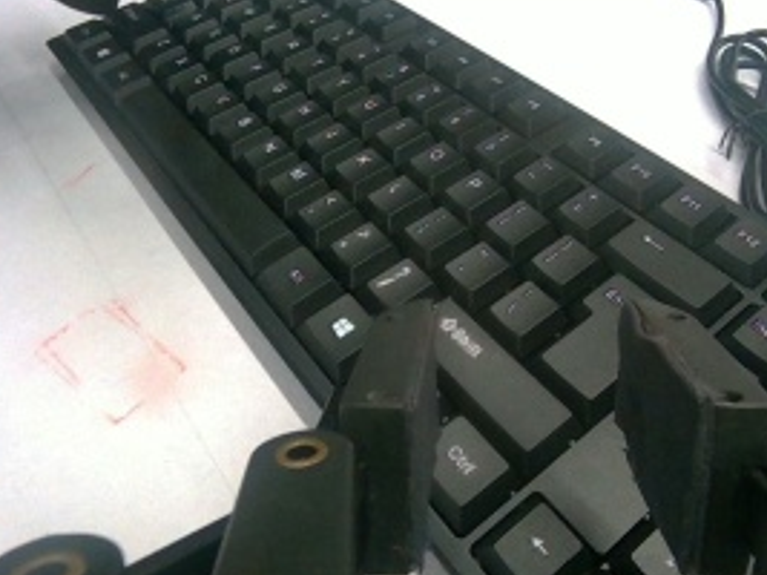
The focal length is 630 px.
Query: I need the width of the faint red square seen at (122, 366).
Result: Just about 0.9 inches.
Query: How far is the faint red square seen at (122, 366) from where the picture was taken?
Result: Roughly 7.0 inches.
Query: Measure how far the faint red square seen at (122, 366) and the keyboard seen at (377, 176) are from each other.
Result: About 3.7 inches apart.
